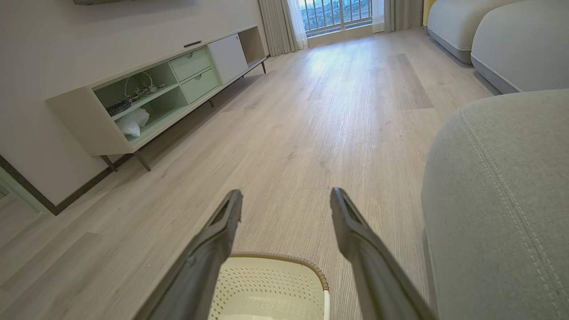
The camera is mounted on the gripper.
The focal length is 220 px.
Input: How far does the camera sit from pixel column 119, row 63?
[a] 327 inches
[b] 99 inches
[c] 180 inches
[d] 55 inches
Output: [d] 55 inches
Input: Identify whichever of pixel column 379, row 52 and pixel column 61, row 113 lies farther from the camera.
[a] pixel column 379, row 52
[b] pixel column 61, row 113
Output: [a] pixel column 379, row 52
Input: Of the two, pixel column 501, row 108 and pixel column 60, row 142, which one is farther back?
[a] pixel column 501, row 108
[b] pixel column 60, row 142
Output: [b] pixel column 60, row 142
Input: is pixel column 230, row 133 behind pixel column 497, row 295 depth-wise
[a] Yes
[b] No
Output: [a] Yes
